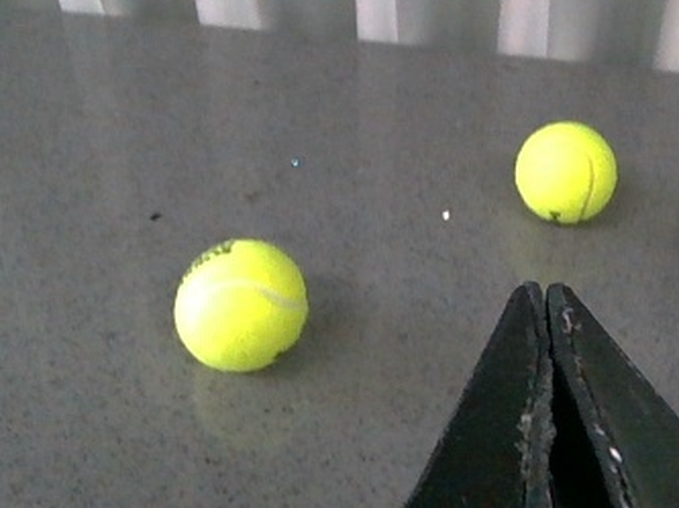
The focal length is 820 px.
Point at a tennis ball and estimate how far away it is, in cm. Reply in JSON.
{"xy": [241, 298], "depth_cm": 40.5}
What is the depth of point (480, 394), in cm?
7.7
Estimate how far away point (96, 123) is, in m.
0.631
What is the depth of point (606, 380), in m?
0.080
